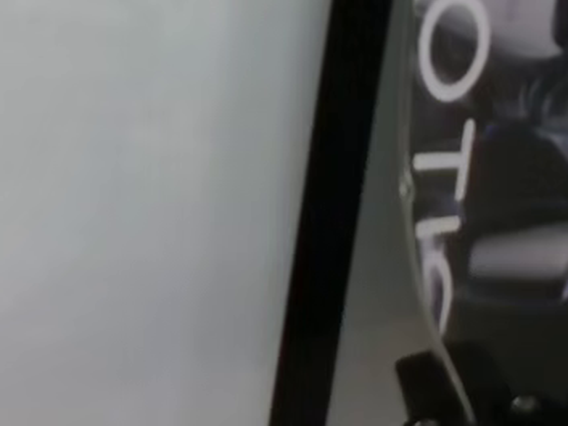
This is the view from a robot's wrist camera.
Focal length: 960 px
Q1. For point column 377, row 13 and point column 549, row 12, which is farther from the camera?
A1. Point column 549, row 12.

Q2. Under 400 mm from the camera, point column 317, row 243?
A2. yes

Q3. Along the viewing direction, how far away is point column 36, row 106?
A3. About 150 mm.

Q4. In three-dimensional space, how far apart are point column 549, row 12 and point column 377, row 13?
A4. Around 51 mm.

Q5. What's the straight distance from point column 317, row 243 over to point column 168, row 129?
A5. I get 45 mm.

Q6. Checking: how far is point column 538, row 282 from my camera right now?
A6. 238 mm, roughly.

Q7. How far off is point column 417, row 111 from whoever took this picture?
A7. Close to 215 mm.

